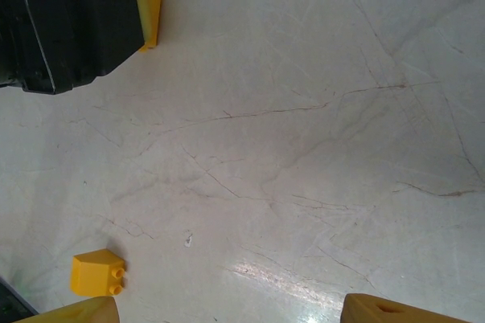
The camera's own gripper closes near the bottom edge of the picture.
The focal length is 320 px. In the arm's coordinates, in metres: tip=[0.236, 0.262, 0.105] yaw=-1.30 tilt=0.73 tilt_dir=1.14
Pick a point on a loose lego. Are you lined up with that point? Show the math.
Loose lego: at (95, 273)
Where the gripper would land if lowered vertically: (327, 255)
Error right in the image ~ -0.184 m
Error up in the image ~ -0.032 m
Image right, in the arm's axes = (cos(yaw), sin(yaw)) = (cos(-1.30), sin(-1.30)) = (0.267, -0.964)
Image up, in the arm's axes = (-sin(yaw), cos(yaw)) = (0.964, 0.267)
Move = error right * image right + error up * image up = -0.184 * (0.267, -0.964) + (-0.032) * (0.964, 0.267) = (-0.080, 0.169) m
Goal = tip + move = (0.236, 0.262) + (-0.080, 0.169) = (0.156, 0.431) m
Length of the move = sqrt((-0.080)**2 + 0.169**2) = 0.187 m
Lined up (within 0.02 m)? 0.187 >= 0.02, so no
